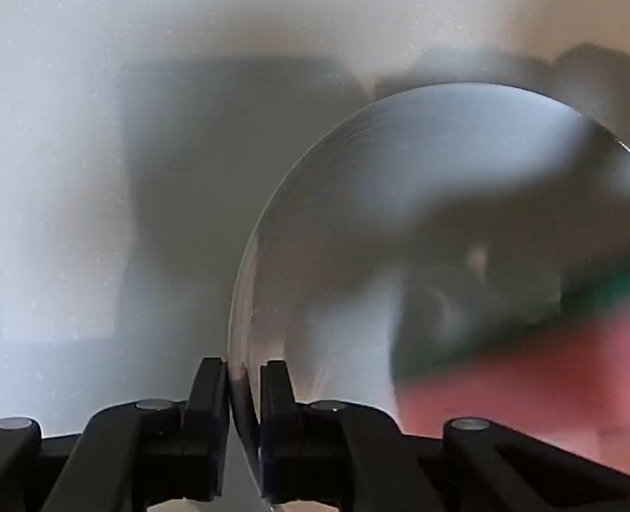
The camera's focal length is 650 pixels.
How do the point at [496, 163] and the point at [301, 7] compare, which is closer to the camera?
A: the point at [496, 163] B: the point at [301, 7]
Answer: A
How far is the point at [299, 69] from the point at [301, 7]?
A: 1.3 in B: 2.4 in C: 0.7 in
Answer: A
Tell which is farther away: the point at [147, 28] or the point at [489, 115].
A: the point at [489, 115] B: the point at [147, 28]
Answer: B
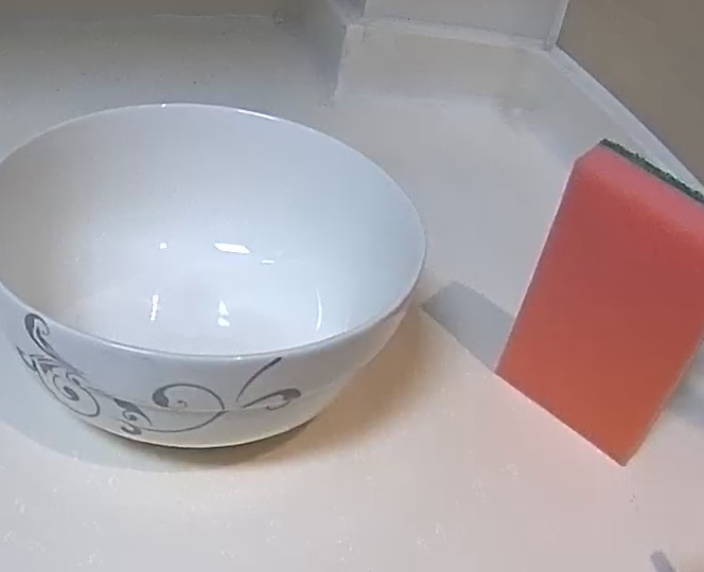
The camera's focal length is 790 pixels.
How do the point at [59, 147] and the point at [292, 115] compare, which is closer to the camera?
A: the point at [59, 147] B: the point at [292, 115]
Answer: A
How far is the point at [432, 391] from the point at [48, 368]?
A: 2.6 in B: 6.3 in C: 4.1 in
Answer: B
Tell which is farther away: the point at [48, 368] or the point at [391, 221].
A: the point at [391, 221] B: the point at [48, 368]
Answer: A
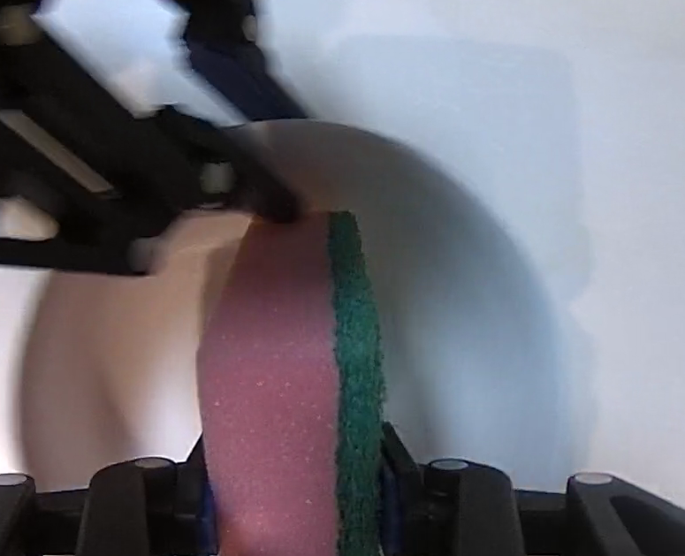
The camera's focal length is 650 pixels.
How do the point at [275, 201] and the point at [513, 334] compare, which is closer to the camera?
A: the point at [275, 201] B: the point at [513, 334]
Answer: A
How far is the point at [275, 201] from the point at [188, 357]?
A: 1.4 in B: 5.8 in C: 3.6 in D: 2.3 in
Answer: C
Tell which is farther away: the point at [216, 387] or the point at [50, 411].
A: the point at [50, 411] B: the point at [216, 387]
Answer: A
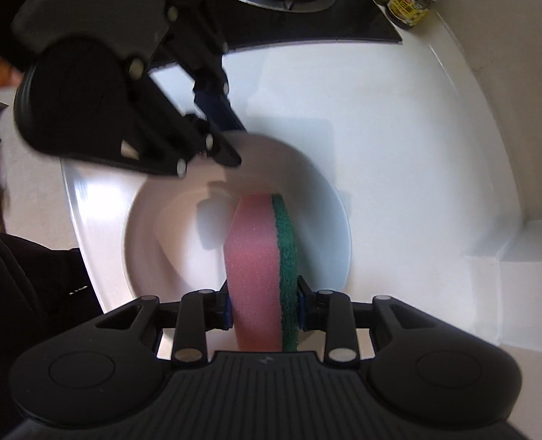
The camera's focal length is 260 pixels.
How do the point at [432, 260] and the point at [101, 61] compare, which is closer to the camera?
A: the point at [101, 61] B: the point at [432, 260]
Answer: A
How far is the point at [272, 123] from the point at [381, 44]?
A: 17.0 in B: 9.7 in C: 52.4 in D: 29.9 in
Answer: B
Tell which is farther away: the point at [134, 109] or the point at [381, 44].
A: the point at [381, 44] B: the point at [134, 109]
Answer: A
